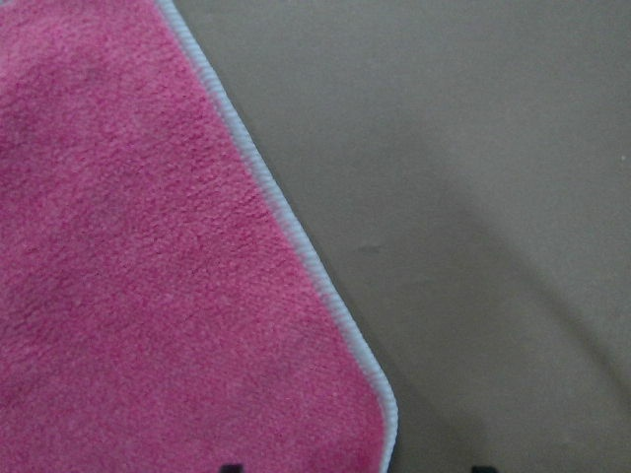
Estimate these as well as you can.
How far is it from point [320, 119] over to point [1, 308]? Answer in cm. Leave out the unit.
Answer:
13.6
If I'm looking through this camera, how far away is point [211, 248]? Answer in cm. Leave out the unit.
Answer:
16.2
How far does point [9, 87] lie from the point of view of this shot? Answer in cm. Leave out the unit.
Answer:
16.7
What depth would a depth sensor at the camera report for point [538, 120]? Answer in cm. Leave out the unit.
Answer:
15.7
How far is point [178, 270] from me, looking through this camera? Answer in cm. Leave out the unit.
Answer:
16.3
